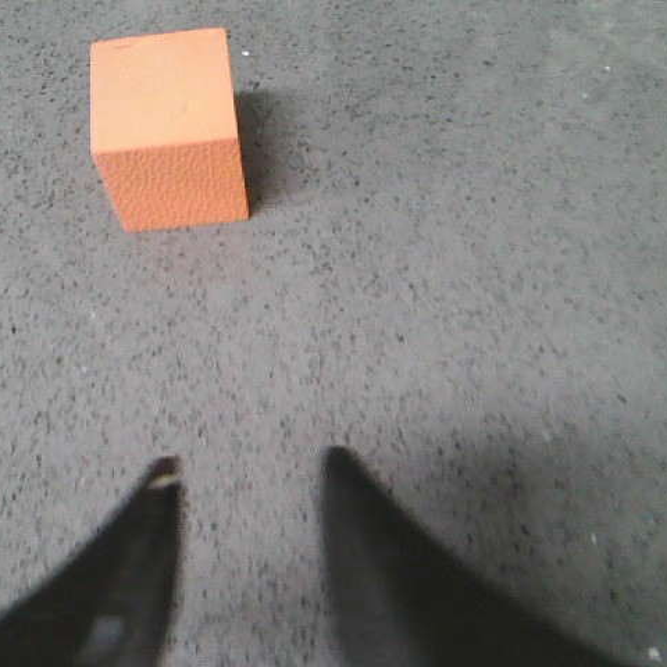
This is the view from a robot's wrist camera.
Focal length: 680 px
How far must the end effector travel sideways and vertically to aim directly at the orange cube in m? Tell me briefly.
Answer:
0.040 m to the left and 0.059 m up, then it's aligned.
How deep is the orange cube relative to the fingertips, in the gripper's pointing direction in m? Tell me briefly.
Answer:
0.202 m or so.
